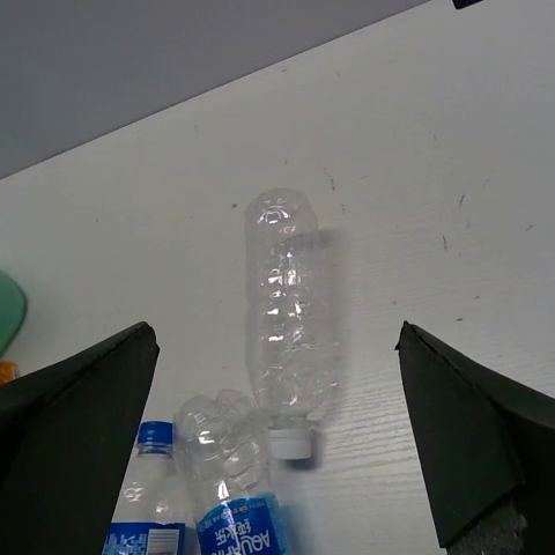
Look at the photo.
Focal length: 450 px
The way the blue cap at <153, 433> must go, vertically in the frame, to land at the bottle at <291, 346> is up.
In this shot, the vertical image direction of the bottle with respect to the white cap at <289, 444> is up.
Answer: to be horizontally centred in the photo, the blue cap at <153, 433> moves right.
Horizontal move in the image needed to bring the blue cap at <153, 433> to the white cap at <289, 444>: right.
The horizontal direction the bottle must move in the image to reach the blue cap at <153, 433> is left.
